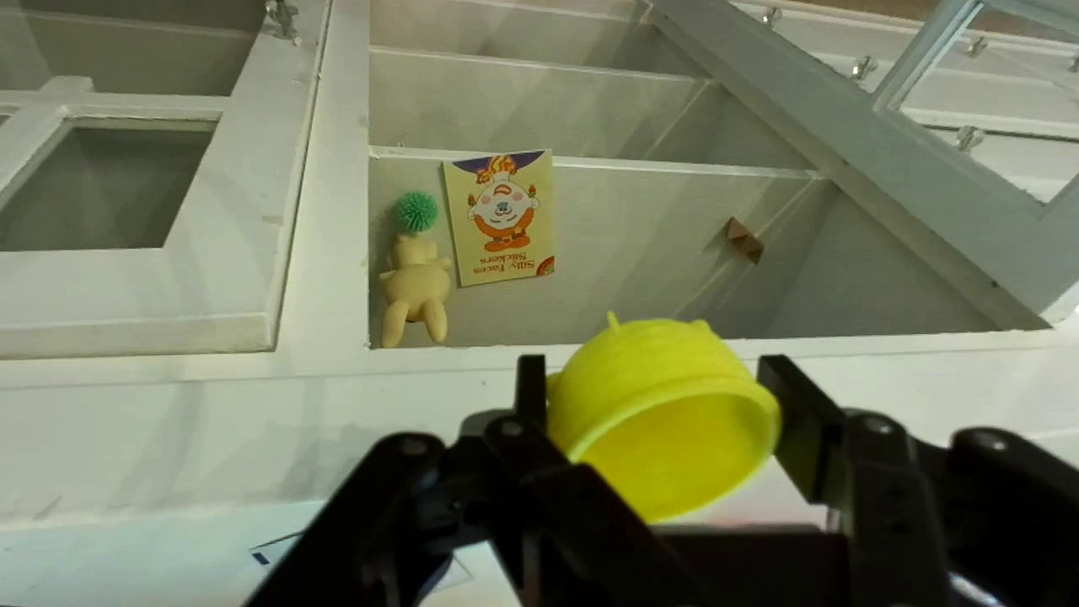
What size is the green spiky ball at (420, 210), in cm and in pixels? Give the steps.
Real span ~ 3.8 cm
Opposite edges: (396, 215), (437, 207)
Span in pixels = sqrt((437 - 396)**2 + (215 - 207)**2) = 42 px
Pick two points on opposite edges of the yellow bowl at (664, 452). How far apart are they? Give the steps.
Real span ~ 5.6 cm
Opposite edges: (586, 343), (737, 486)
Span in pixels = sqrt((737 - 586)**2 + (486 - 343)**2) = 208 px
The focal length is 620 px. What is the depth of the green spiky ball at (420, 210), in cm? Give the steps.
Depth = focal length * real span / span in pixels = 620 * 3.8 / 42 = 56.1 cm
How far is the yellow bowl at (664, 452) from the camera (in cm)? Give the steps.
Depth = focal length * real span / span in pixels = 620 * 5.6 / 208 = 16.7 cm
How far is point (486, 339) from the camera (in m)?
0.72
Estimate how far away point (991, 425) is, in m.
0.31
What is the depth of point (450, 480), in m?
0.12
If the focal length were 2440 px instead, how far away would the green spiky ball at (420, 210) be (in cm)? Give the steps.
Depth = focal length * real span / span in pixels = 2440 * 3.8 / 42 = 220.8 cm
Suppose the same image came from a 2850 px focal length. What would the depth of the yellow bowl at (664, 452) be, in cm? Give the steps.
Depth = focal length * real span / span in pixels = 2850 * 5.6 / 208 = 76.7 cm
